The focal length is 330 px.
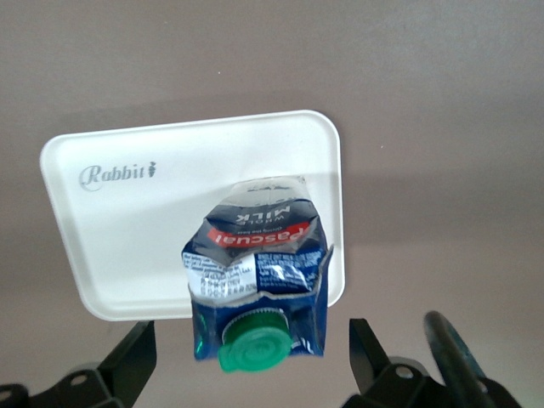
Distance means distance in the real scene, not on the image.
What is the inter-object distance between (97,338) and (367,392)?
1.363 ft

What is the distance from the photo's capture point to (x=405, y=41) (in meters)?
0.293

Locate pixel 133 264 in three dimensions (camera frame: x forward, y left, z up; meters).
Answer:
(0.368, 0.159, -0.067)

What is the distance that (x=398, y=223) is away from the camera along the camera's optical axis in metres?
0.345

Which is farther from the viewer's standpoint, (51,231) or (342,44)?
(51,231)

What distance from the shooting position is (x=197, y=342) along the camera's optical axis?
0.572 ft

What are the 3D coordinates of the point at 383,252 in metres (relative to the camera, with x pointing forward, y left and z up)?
(0.356, -0.119, -0.051)

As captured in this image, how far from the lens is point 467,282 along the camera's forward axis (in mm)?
361

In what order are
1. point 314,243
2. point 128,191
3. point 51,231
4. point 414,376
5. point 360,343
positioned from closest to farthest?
point 414,376
point 360,343
point 314,243
point 128,191
point 51,231

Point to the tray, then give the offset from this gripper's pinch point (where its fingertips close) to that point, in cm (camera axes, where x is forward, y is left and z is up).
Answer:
(127, 229), offset (19.1, 14.8, 3.3)

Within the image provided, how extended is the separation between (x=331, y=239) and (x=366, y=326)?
0.690 feet

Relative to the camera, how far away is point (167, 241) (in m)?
0.358

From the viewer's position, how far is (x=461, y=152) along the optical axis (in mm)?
320

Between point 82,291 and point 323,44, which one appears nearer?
point 323,44

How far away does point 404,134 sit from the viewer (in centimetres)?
31.8

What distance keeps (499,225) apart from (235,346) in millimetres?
315

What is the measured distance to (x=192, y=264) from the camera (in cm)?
17.6

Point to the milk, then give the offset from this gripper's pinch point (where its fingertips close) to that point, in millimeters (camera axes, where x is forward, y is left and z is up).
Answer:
(259, 255), offset (5, -3, 34)

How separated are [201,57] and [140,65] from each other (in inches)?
2.35
